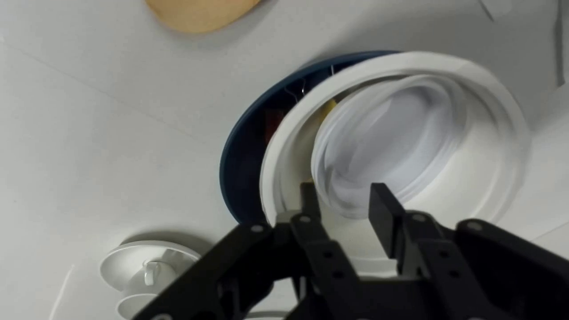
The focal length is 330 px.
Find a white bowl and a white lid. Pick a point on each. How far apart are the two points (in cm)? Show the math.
White bowl: at (476, 186), depth ≈ 20.9 cm
White lid: at (395, 138), depth ≈ 20.6 cm
Offset in the image plane ≈ 6.1 cm
Depth offset = 20.9 - 20.6 = 0.3 cm
Total distance = sqrt(offset in the image plane^2 + depth offset^2) = sqrt(6.1^2 + 0.3^2) = 6.1 cm
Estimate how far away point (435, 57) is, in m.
0.15
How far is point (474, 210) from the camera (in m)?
0.21
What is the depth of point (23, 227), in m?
0.32
